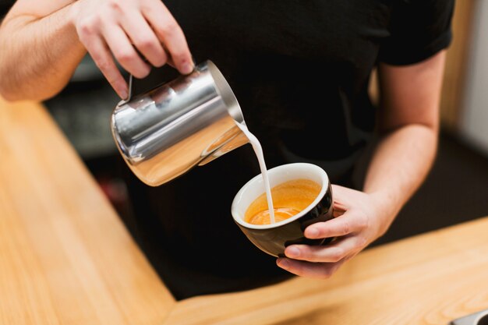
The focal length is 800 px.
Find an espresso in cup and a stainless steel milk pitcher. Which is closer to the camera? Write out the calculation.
Espresso in cup: at (288, 199), depth ~ 77.2 cm
Stainless steel milk pitcher: at (178, 125), depth ~ 68.6 cm
Depths: 68.6 < 77.2
Closer to the camera: stainless steel milk pitcher
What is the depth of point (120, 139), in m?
0.691
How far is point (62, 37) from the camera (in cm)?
75.4
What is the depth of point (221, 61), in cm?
84.0
